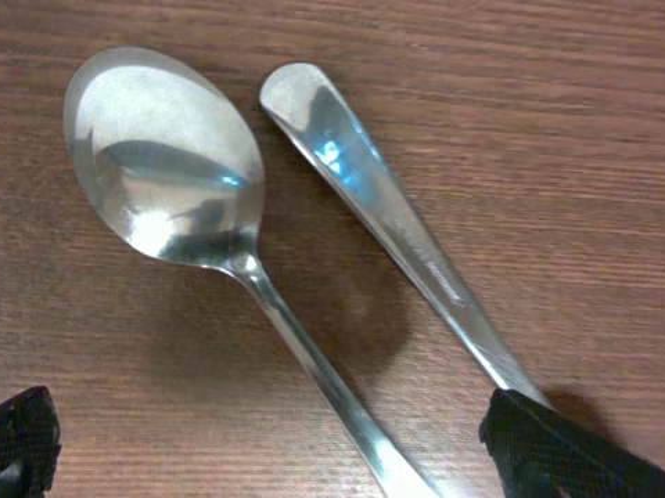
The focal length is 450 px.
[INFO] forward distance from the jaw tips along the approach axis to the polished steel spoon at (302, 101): 0.052 m
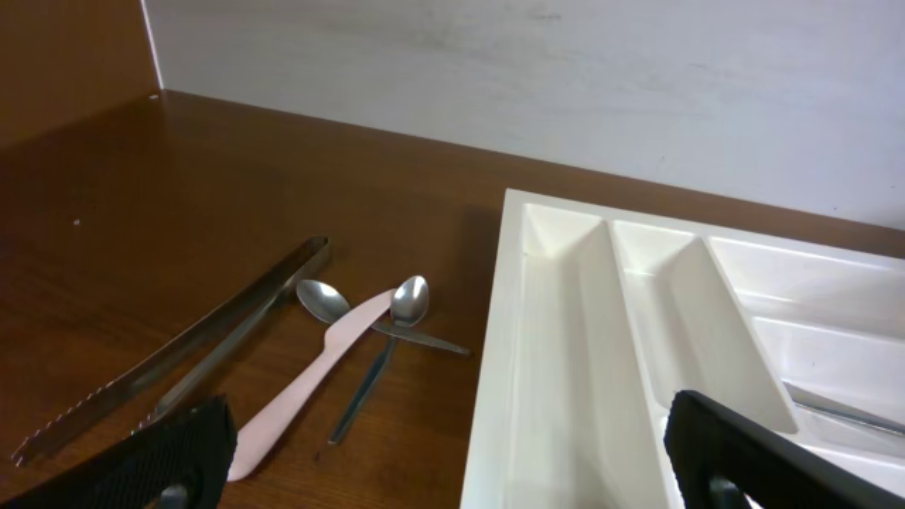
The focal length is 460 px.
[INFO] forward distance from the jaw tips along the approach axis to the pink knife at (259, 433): 0.111 m
